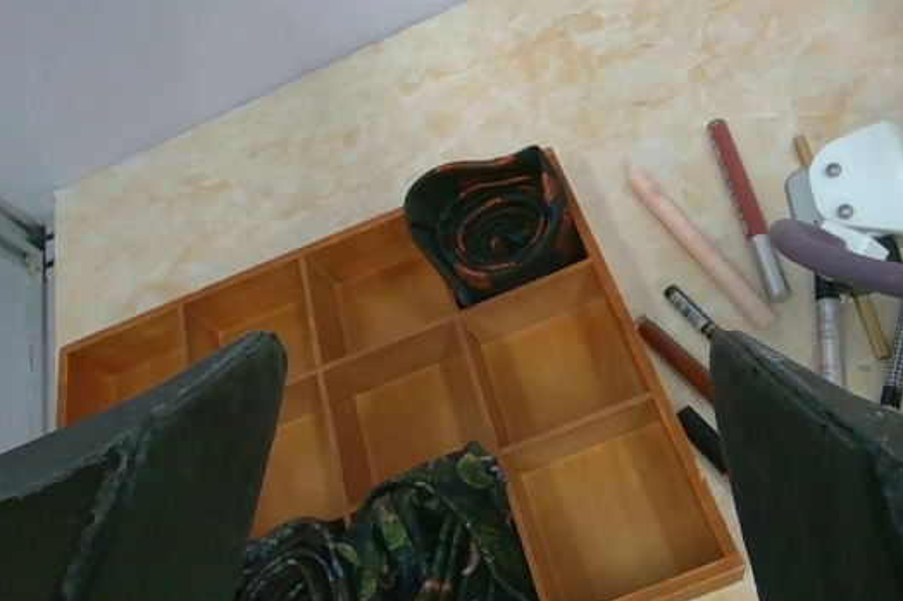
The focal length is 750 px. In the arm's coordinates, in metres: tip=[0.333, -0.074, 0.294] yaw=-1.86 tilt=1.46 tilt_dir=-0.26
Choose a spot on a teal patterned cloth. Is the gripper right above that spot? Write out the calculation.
Teal patterned cloth: pixel (433, 545)
Going straight down, the gripper lands at: (634, 580)
Offset right in the image ~ -0.085 m
Offset up in the image ~ 0.008 m
Image right, in the arm's axes = (cos(yaw), sin(yaw)) = (cos(-1.86), sin(-1.86)) = (-0.285, -0.958)
Image up, in the arm's axes = (-sin(yaw), cos(yaw)) = (0.958, -0.285)
Move = offset right * image right + offset up * image up = -0.085 * (-0.285, -0.958) + 0.008 * (0.958, -0.285) = (0.032, 0.079) m
New position = tip + move = (0.333, -0.074) + (0.032, 0.079) = (0.365, 0.005) m
Distance to move = sqrt(0.032**2 + 0.079**2) = 0.085 m
Lined up (within 0.02 m)? 0.085 >= 0.02, so no
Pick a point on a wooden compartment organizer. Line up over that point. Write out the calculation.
Wooden compartment organizer: pixel (519, 372)
Going straight down, the gripper lands at: (634, 580)
Offset right in the image ~ -0.056 m
Offset up in the image ~ 0.117 m
Image right, in the arm's axes = (cos(yaw), sin(yaw)) = (cos(-1.86), sin(-1.86)) = (-0.285, -0.958)
Image up, in the arm's axes = (-sin(yaw), cos(yaw)) = (0.958, -0.285)
Move = offset right * image right + offset up * image up = -0.056 * (-0.285, -0.958) + 0.117 * (0.958, -0.285) = (0.128, 0.020) m
New position = tip + move = (0.333, -0.074) + (0.128, 0.020) = (0.461, -0.054) m
Distance to move = sqrt(0.128**2 + 0.020**2) = 0.130 m
Lined up already (within 0.02 m)? 0.130 >= 0.02, so no
